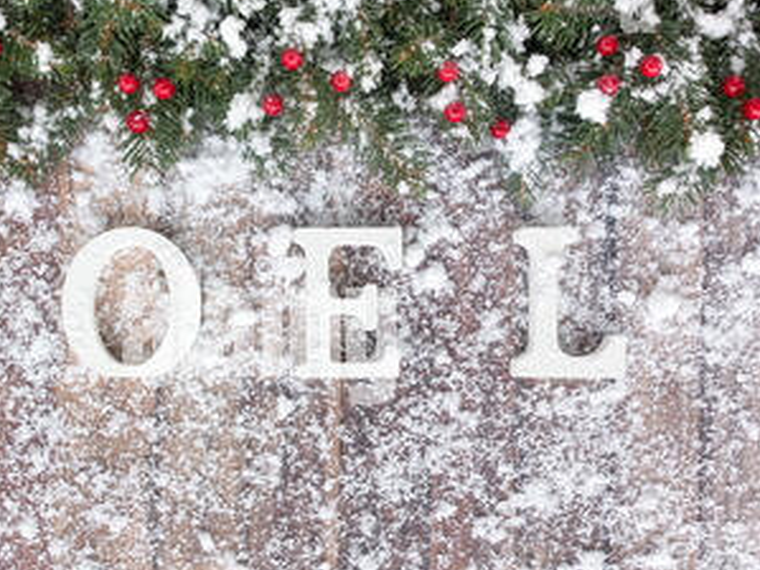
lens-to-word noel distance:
46.0 centimeters
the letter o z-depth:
45.9 centimeters
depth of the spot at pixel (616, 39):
41.5 centimeters
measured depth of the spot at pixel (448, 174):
46.4 centimeters
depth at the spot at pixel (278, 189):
46.6 centimeters
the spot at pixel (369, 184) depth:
46.4 centimeters
